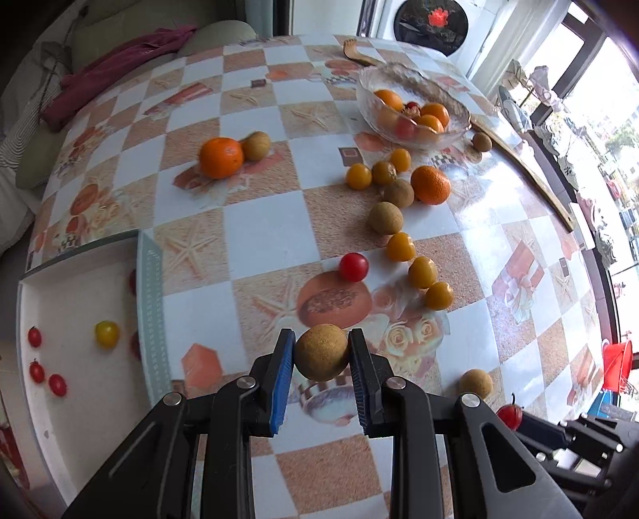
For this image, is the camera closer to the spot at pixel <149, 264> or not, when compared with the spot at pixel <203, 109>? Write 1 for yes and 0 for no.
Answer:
1
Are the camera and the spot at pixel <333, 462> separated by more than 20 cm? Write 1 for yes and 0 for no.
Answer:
0
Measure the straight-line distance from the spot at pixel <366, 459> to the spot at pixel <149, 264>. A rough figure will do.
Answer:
roughly 21 cm
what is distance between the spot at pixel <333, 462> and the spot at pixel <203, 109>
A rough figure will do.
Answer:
roughly 37 cm
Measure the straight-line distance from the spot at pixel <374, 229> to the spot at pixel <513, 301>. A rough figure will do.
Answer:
roughly 16 cm
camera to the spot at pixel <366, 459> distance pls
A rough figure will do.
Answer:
roughly 14 cm
